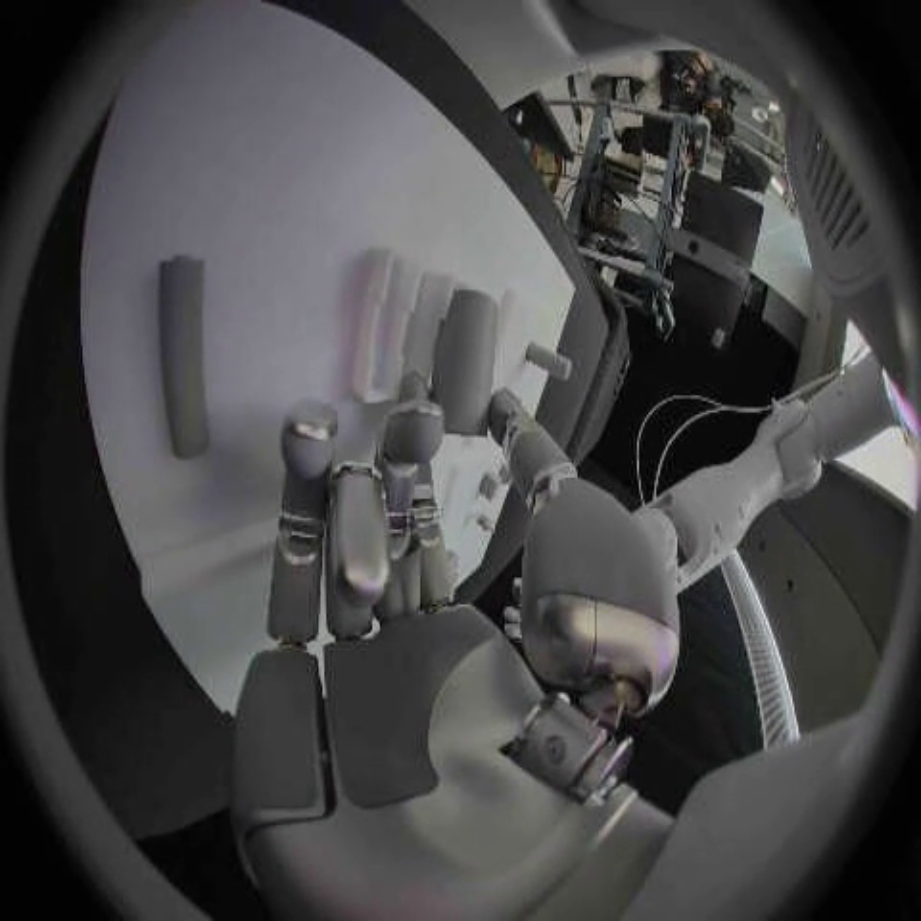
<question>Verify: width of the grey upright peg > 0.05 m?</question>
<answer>No</answer>
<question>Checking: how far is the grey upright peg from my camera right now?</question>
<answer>0.124 m, roughly.</answer>
